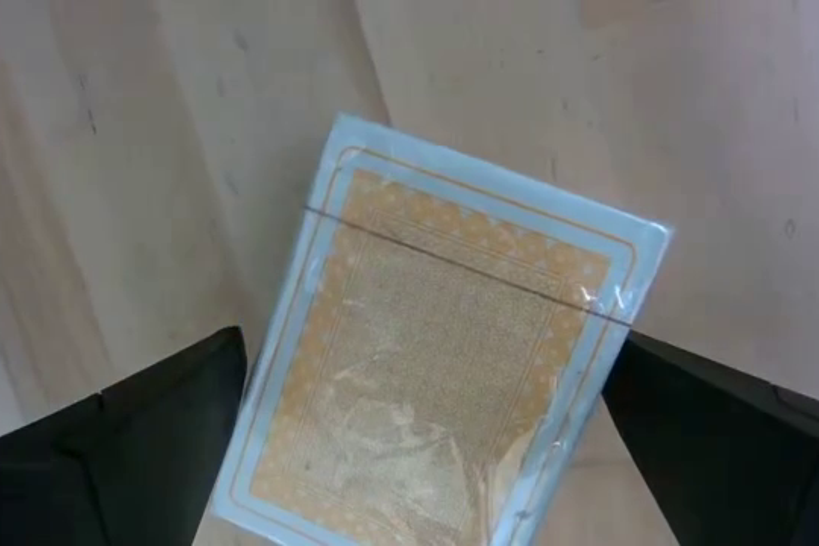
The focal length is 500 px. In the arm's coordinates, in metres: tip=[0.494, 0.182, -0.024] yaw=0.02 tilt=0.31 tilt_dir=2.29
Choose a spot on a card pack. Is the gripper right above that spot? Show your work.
Card pack: pixel (434, 364)
Spot straight below the gripper: (434, 351)
Gap right in the picture ≈ 0.002 m
Gap up in the picture ≈ 0.005 m (measured in the arm's xy plane; from this camera angle, the point appears below the landing spot)
Picture right, in the arm's axes = (cos(yaw), sin(yaw)) = (cos(0.02), sin(0.02)) = (1.000, 0.020)
Picture up, in the arm's axes = (-sin(yaw), cos(yaw)) = (-0.020, 1.000)
Move = gap right × picture right + gap up × picture up = 0.002 × (1.000, 0.020) + 0.005 × (-0.020, 1.000) = (0.002, 0.005) m
Target = tip + move = (0.494, 0.182) + (0.002, 0.005) = (0.496, 0.187) m
Distance to move = √(0.002² + 0.005²) = 0.005 m
Lined up (within 0.02 m)? 0.005 < 0.02, so yes
